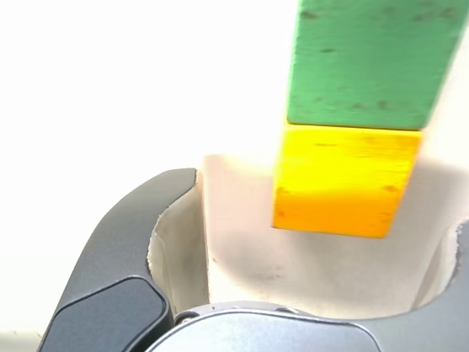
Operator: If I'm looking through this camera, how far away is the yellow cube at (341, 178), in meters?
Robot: 0.107 meters.
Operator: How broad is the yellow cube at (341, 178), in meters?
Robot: 0.041 meters.
